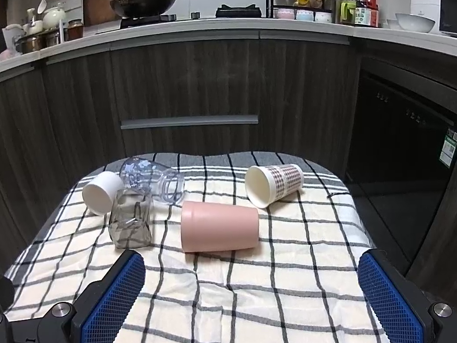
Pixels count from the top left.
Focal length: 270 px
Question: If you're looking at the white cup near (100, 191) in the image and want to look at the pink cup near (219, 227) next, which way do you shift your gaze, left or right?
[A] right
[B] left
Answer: A

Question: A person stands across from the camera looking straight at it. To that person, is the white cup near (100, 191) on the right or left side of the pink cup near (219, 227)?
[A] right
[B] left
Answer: A

